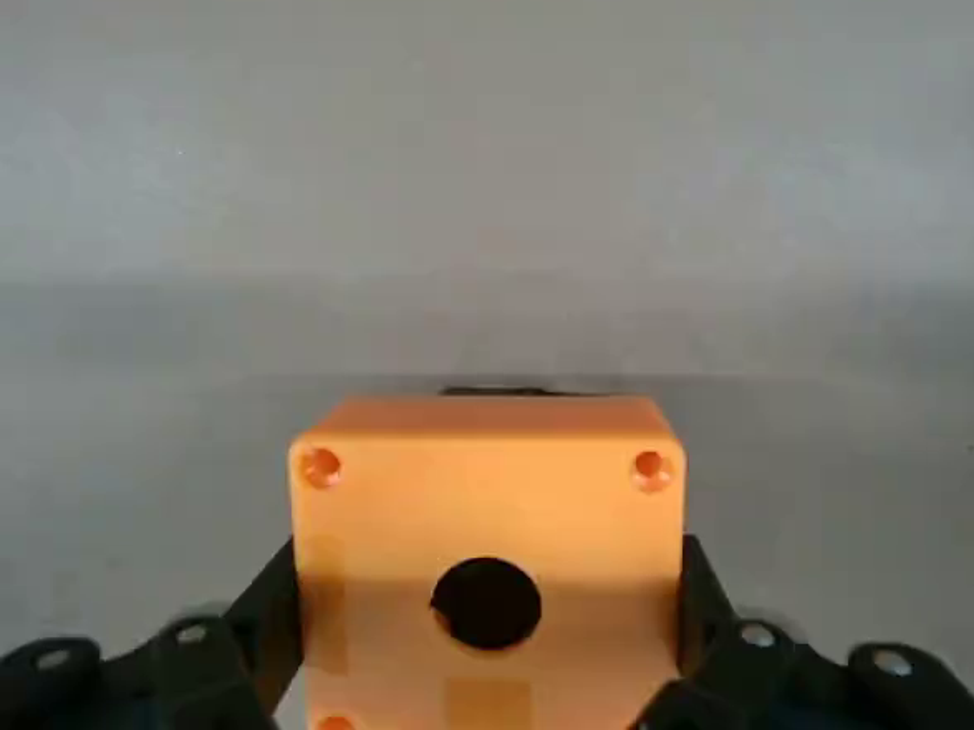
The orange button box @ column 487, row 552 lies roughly 3 centimeters from the fingertips.
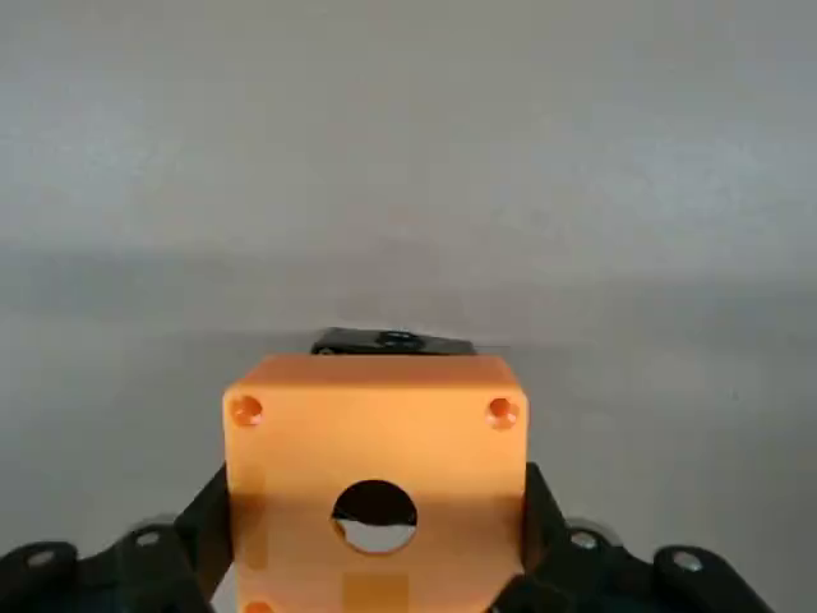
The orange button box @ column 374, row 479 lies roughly 3 centimeters from the fingertips.
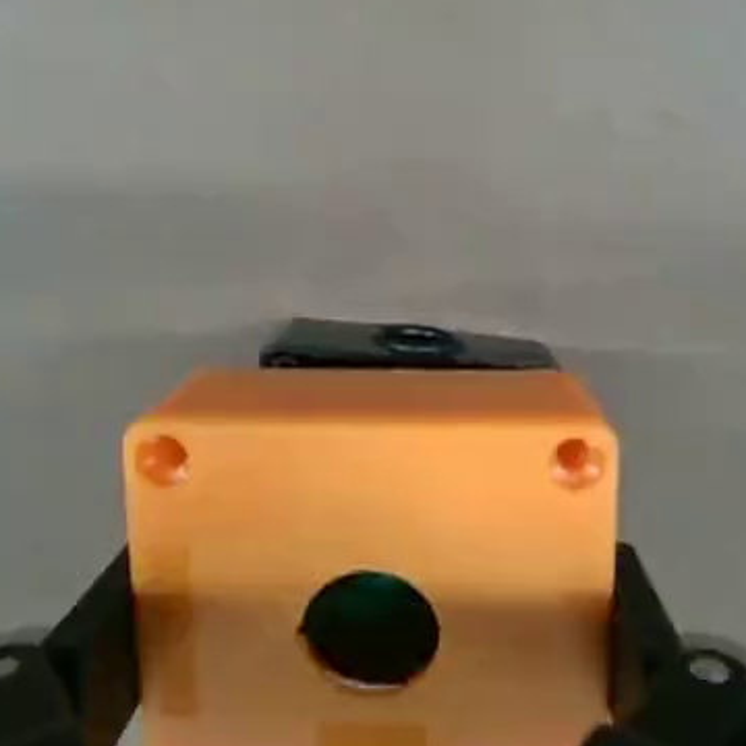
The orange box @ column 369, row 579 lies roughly 3 centimeters from the fingertips.
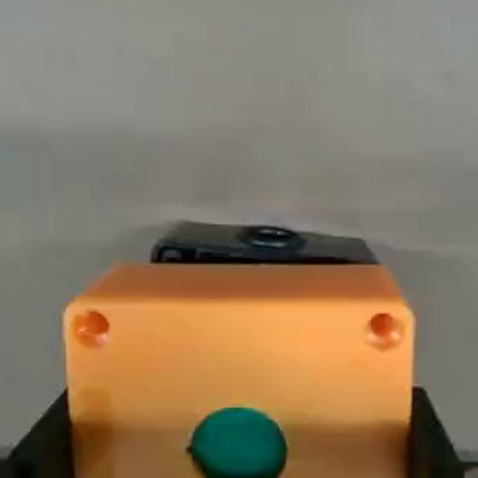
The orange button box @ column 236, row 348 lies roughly 4 centimeters from the fingertips.
